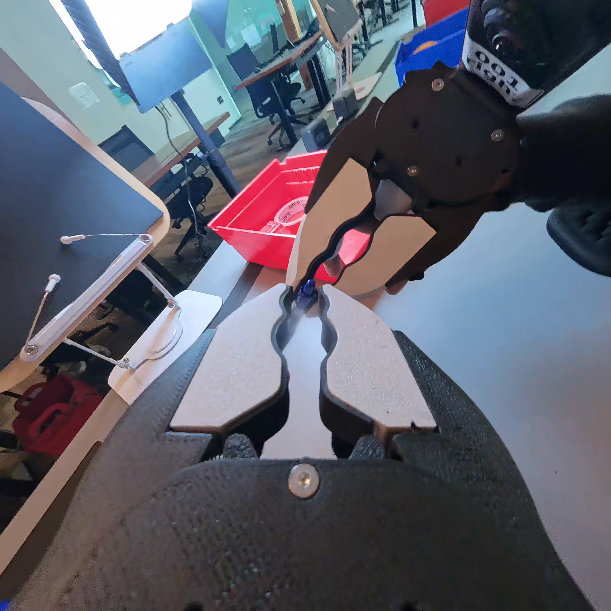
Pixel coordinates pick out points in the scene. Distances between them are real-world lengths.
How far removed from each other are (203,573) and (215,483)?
0.48 inches

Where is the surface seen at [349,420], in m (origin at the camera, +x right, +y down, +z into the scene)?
(0.012, 0.031, 0.068)

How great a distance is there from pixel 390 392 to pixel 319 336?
0.891 feet

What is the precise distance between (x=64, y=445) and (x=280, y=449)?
167.7 centimetres

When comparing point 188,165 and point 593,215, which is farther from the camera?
point 188,165

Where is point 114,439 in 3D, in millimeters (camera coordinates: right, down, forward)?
(-45, 31, 60)

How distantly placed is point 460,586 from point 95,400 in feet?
5.965

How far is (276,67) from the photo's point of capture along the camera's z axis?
2.443 metres

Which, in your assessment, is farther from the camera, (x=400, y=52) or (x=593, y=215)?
(x=400, y=52)

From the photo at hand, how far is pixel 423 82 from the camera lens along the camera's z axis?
0.133 meters

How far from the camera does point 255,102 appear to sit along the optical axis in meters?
3.077

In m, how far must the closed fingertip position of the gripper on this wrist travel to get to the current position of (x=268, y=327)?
0.053

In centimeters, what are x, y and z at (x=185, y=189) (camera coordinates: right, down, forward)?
(-96.7, -93.4, 206.4)

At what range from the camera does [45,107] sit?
0.345m

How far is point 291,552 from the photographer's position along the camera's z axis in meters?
0.041

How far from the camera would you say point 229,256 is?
0.584 m

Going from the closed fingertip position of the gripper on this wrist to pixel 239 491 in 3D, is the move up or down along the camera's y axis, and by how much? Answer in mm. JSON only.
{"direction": "down", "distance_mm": 44}

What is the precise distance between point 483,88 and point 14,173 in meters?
0.493

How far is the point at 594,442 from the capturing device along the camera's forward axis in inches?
7.23

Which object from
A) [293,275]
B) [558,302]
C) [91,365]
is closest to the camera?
[293,275]

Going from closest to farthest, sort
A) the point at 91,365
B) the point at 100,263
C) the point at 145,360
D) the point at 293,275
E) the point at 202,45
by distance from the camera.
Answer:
the point at 293,275, the point at 100,263, the point at 145,360, the point at 91,365, the point at 202,45

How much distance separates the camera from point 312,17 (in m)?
4.701

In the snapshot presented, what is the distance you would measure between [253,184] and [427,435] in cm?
54.8

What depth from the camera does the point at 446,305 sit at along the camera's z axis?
294mm

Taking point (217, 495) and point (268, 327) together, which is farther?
point (268, 327)

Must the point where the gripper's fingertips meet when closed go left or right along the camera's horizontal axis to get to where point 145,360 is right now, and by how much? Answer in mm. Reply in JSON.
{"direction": "left", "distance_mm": 290}

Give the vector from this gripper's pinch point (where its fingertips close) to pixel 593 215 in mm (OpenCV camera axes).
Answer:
(294, -82, 117)
